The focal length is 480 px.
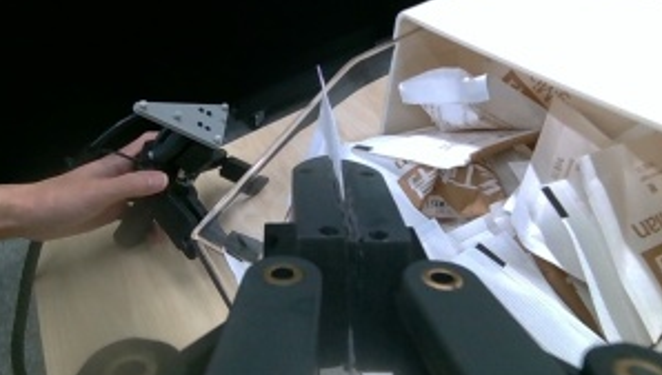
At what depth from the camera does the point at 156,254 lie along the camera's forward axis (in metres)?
0.454

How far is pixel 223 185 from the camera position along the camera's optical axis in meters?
0.503

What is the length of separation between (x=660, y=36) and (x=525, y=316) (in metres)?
0.096

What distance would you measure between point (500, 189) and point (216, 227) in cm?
10.5

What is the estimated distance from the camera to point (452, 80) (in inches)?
7.20

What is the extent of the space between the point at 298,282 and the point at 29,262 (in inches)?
18.61

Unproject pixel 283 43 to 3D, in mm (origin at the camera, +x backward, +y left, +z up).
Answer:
(-757, 77, 230)

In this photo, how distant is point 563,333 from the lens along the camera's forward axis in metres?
0.127

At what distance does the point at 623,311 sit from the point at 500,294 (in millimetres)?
31

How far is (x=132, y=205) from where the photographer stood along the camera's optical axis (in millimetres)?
437

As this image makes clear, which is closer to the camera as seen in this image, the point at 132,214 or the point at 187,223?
the point at 187,223

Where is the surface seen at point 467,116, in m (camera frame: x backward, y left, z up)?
(-0.184, -0.050, 0.027)

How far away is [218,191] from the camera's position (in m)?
0.496

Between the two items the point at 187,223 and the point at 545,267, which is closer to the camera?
the point at 545,267

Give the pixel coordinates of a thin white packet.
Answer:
[327,132]

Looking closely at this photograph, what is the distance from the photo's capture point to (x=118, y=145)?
0.420m

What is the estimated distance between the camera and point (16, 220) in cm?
37.0

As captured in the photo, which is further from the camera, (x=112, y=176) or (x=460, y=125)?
(x=112, y=176)
